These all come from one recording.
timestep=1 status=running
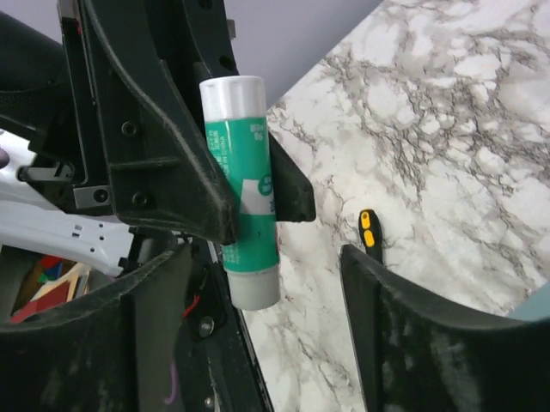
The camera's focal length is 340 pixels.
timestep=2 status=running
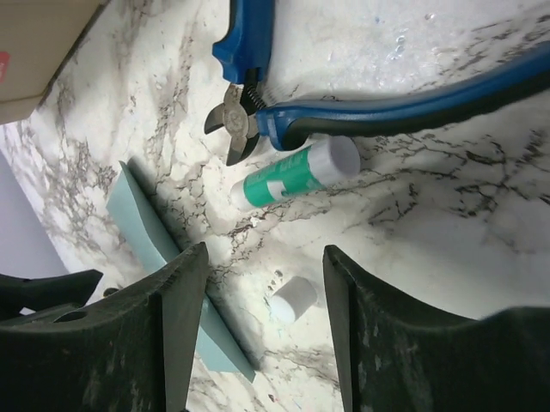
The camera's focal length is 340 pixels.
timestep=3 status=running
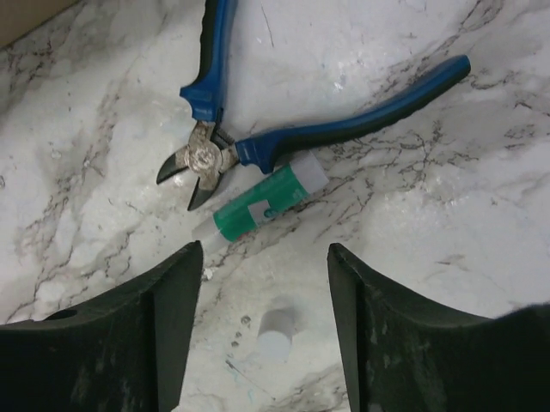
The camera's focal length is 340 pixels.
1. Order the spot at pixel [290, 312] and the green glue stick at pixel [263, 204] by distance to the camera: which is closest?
The green glue stick at pixel [263, 204]
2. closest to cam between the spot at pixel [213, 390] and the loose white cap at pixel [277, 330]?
The loose white cap at pixel [277, 330]
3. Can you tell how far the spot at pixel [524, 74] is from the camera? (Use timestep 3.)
6.2 inches
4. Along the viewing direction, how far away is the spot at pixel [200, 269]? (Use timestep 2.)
5.4 inches
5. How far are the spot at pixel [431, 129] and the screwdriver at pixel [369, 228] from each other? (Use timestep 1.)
6.3 inches
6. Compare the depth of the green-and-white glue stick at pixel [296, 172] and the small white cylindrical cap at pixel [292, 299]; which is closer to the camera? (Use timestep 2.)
The green-and-white glue stick
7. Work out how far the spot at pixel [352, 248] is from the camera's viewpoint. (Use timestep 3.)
7.4 inches
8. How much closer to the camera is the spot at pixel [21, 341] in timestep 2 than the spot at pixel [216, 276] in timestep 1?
19.7 inches
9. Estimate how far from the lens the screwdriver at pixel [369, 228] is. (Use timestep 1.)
15.6 inches
